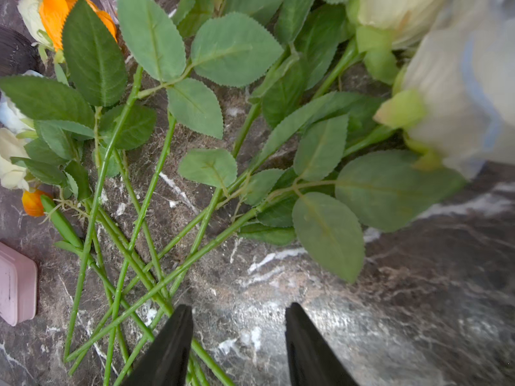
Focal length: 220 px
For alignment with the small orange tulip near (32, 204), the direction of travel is left.
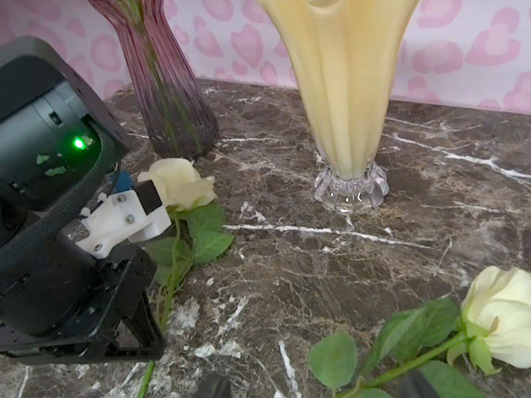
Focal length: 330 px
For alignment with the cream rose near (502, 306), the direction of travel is right.
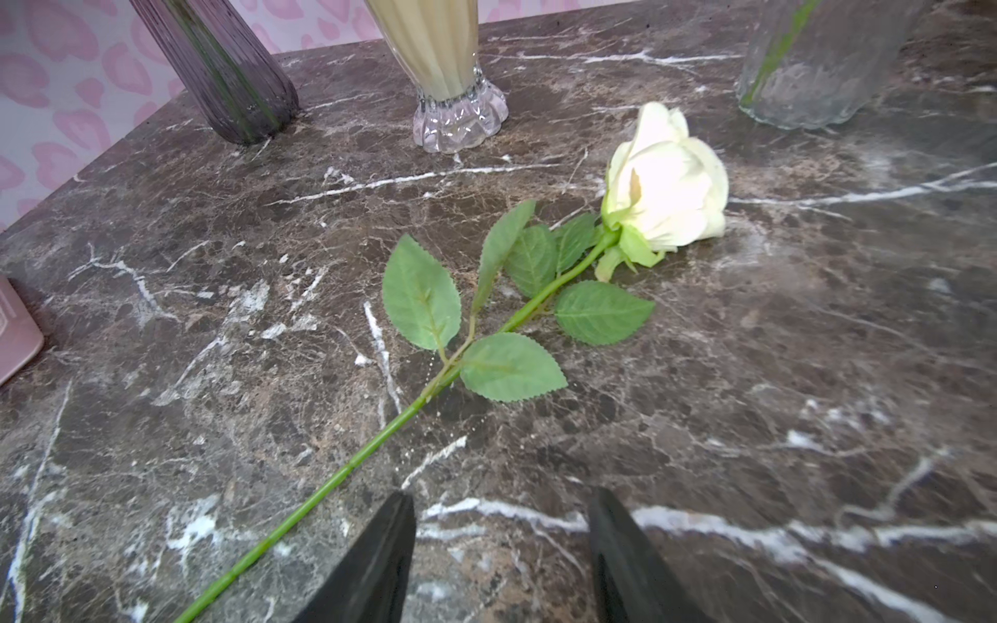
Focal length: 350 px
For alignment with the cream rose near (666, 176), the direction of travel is right.
